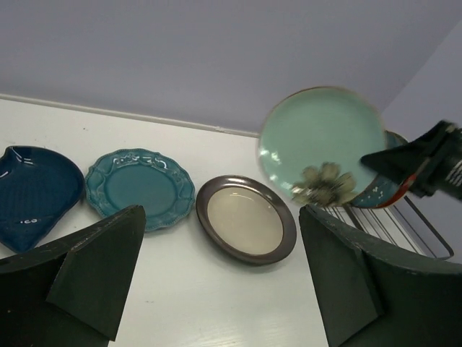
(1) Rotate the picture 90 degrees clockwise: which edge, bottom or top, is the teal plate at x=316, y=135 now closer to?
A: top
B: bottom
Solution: B
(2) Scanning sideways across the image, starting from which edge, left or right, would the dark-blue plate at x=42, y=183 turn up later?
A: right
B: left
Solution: A
